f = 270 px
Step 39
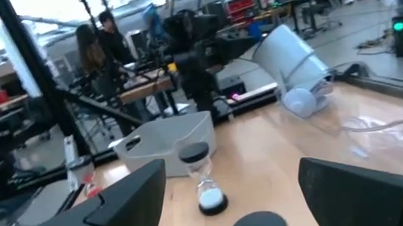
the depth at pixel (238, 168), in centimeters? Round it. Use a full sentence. The photo places pixel (238, 168) at a depth of 49 cm.
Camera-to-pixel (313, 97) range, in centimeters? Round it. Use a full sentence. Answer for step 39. Judging by eye, pixel (313, 97) is 57 cm from the camera.
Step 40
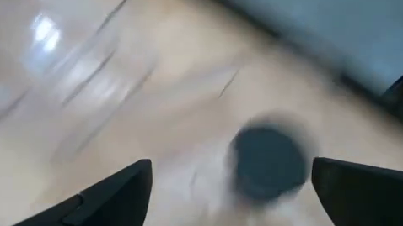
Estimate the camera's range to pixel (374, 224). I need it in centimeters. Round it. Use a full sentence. Measured from the camera, pixel (374, 224) is 7 cm away.
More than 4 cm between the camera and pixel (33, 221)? yes
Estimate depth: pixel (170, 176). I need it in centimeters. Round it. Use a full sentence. From the viewpoint of this photo, pixel (170, 176) is 25 cm away.
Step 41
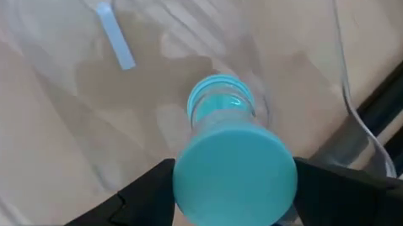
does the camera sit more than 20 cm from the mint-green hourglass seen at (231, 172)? no
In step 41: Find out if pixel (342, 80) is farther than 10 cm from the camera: yes
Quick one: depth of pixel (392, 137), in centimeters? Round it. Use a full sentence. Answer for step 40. Looking through the camera, pixel (392, 137) is about 24 cm away.
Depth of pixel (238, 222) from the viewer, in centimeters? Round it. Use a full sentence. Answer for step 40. Pixel (238, 222) has a depth from the camera of 23 cm.
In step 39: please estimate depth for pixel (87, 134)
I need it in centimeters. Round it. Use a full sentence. Pixel (87, 134) appears at a camera distance of 79 cm.
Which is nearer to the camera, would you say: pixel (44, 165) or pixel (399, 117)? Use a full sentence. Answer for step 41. Weighing pixel (44, 165) against pixel (399, 117) for camera distance, the nearer is pixel (44, 165).
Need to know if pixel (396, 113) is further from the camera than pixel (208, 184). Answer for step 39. yes
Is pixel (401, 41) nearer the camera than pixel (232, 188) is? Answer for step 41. no
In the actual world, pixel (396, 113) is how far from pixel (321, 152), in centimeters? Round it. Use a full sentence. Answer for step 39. In the real scene, pixel (396, 113) and pixel (321, 152) are separated by 17 cm, point to point.
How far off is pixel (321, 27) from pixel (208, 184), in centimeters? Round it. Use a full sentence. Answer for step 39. The 3D distance between pixel (208, 184) and pixel (321, 27) comes to 593 cm.
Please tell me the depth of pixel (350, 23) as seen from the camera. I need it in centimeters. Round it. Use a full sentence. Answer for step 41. Pixel (350, 23) lies at roughly 22 cm from the camera.
